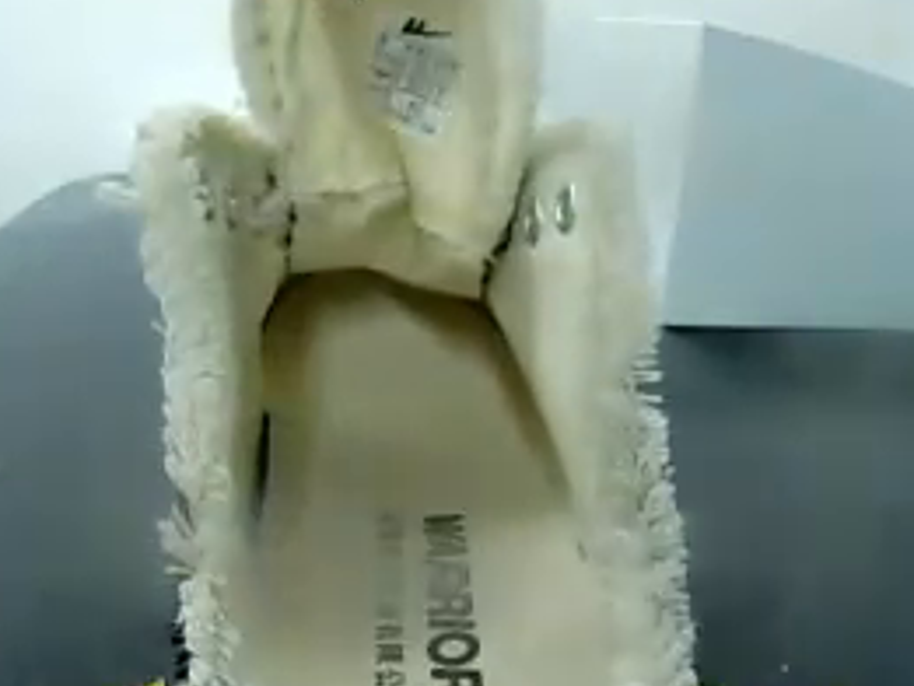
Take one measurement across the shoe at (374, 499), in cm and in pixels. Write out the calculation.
Physical span ≈ 7.2 cm
Edge pixels: (177, 513), (669, 480)
Span in the image = √((669 - 177)² + (513 - 480)²) = 493 px
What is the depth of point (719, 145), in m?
0.288
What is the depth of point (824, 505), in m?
0.207
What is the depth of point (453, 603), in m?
0.132
